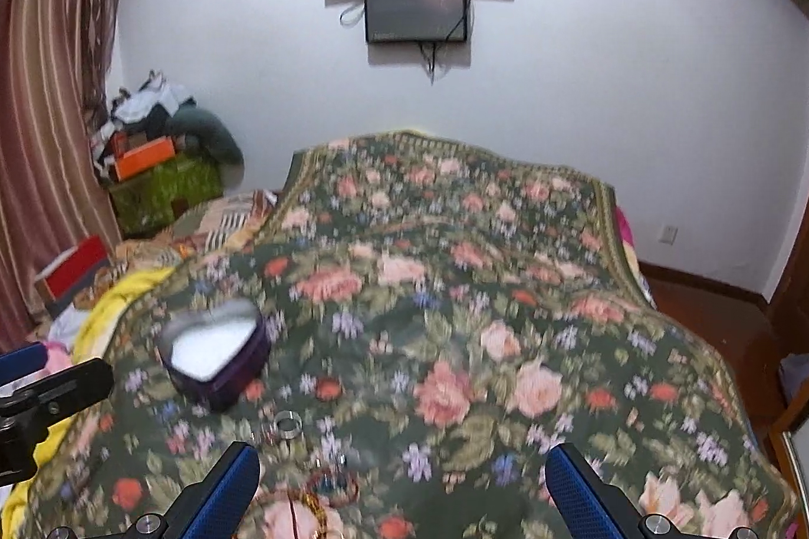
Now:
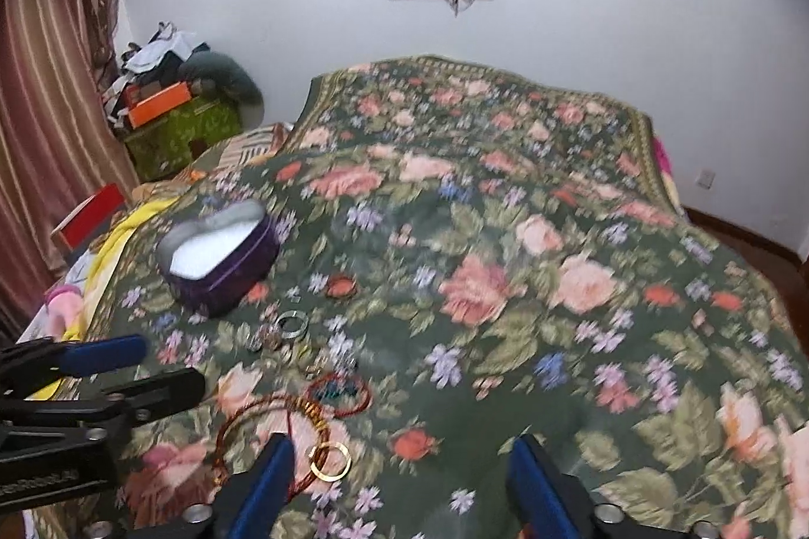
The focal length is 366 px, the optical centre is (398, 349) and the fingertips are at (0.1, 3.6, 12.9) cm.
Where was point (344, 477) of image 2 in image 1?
out of view
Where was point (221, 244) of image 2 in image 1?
[219, 342]
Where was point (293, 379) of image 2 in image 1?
[293, 473]
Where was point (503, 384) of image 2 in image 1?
[466, 480]
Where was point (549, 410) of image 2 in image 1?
[502, 502]
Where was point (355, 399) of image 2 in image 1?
[346, 491]
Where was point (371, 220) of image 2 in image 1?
[354, 327]
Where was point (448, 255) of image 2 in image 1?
[421, 361]
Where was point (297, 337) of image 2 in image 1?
[293, 436]
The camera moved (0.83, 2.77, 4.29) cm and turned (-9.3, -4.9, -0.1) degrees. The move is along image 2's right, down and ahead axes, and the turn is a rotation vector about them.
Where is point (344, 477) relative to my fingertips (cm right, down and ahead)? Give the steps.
Same point in image 1: out of view, so can't triangulate
Estimated depth ≈ 15.8 cm
Right of the camera ≈ -2.5 cm
Down from the camera ≈ 5.8 cm
Offset = (right, down, depth) - fingertips = (-2.5, 5.8, 15.8) - (0.1, 3.6, 12.9) = (-2.6, 2.2, 2.9) cm
Would closing now pinch that exact spot? no
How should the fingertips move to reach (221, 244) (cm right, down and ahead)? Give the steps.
Same point in image 1: (219, 342)
Lens distortion: too large to triangulate
Estimated depth ≈ 25.0 cm
Right of the camera ≈ -13.7 cm
Down from the camera ≈ -8.1 cm
Offset = (right, down, depth) - fingertips = (-13.7, -8.1, 25.0) - (0.1, 3.6, 12.9) = (-13.8, -11.7, 12.1) cm
Would closing now pinch that exact spot? no
